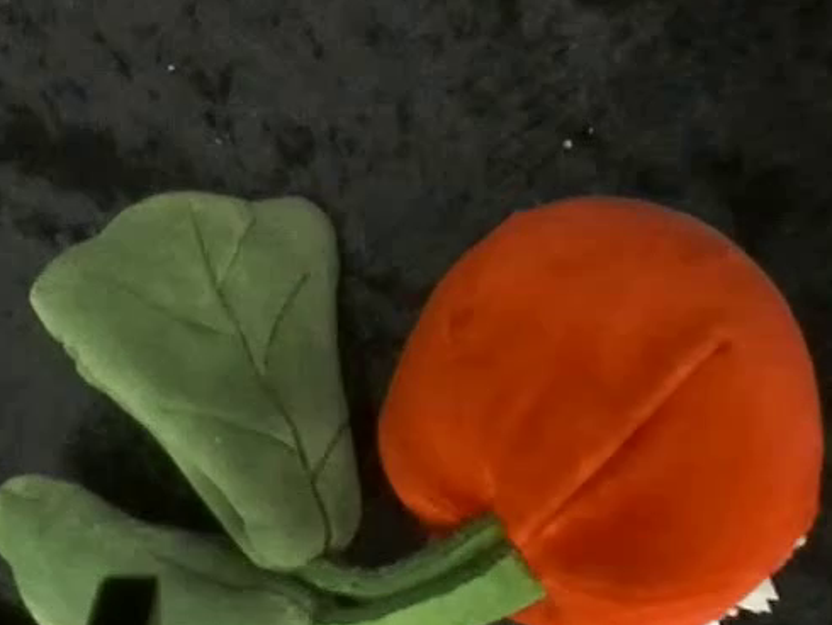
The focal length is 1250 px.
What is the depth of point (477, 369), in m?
0.216
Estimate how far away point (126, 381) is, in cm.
23.5
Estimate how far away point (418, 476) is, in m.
0.229
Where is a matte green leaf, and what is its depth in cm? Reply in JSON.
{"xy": [184, 304], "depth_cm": 24.0}
